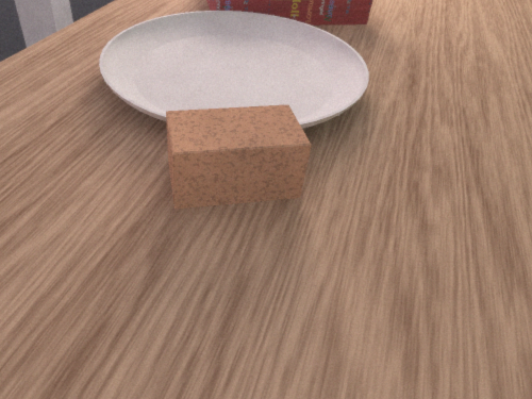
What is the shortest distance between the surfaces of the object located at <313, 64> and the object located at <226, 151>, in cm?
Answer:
0.4 cm
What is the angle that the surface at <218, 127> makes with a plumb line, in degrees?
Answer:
90 deg
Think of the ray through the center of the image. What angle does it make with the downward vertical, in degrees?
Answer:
49 deg
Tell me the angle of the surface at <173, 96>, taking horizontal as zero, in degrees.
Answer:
0 deg
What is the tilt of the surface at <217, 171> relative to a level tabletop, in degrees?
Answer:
90 deg
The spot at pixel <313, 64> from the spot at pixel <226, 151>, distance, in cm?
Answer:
19.7 cm
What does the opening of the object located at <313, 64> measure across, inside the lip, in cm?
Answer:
20.5 cm
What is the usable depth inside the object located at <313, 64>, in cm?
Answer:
1.4 cm
